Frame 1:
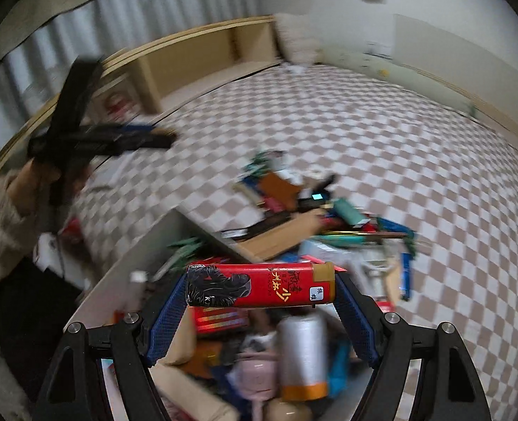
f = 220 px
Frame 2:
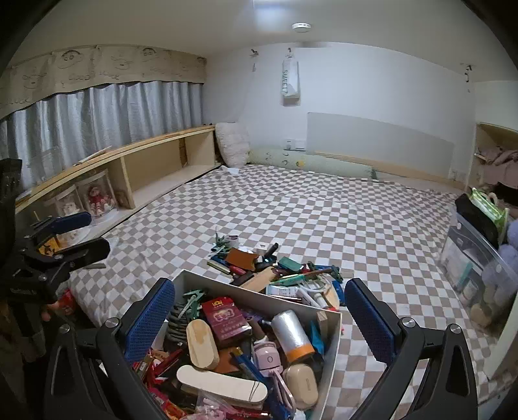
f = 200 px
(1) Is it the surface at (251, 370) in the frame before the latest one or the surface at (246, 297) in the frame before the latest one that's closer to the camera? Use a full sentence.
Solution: The surface at (246, 297) in the frame before the latest one is closest.
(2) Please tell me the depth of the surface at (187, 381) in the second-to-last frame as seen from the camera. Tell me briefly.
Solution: Approximately 16.2 cm.
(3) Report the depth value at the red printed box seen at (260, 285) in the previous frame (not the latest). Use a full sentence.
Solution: The camera is 10.0 cm from the red printed box seen at (260, 285) in the previous frame (not the latest).
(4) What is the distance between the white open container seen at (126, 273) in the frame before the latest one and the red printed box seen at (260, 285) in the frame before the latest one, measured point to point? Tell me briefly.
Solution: Approximately 24.1 cm.
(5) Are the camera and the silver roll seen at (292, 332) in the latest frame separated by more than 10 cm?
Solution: yes
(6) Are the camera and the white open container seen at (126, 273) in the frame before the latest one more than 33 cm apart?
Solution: no
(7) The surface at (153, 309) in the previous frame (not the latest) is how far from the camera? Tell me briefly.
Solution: Its depth is about 7.2 cm.
